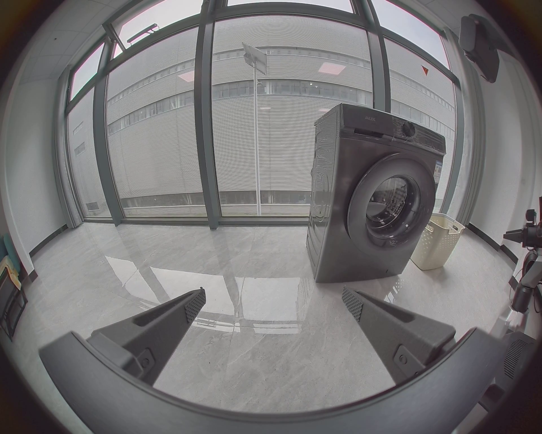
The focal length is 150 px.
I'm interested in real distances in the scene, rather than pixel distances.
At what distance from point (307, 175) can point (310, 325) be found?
3.612 feet

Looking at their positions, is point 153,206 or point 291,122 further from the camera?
point 153,206

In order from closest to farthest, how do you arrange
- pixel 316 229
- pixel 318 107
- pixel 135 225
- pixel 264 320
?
pixel 264 320, pixel 316 229, pixel 318 107, pixel 135 225

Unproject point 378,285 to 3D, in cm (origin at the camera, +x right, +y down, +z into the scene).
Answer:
(62.8, 40.2, 67.9)

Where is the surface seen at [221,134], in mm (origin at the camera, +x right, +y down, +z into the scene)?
(-414, -684, 1101)

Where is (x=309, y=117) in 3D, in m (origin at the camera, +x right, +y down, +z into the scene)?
(0.315, -0.794, 1.021)

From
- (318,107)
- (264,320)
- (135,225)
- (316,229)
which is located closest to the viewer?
(264,320)

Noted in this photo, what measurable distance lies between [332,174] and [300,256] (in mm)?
622

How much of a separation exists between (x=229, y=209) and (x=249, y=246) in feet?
1.622

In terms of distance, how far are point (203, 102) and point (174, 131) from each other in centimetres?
40.4

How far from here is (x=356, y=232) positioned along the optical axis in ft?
1.782

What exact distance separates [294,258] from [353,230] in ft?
1.617

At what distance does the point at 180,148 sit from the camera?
1129 mm

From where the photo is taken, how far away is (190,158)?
3.848ft

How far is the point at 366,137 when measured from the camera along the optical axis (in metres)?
0.417

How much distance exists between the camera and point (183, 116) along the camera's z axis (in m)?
1.003

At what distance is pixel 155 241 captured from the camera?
3.598 feet

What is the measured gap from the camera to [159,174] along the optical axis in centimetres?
123.2

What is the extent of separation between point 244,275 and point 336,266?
512mm

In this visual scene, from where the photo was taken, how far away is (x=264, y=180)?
4.162ft

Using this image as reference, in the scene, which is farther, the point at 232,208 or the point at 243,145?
the point at 232,208

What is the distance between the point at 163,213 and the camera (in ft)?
4.671
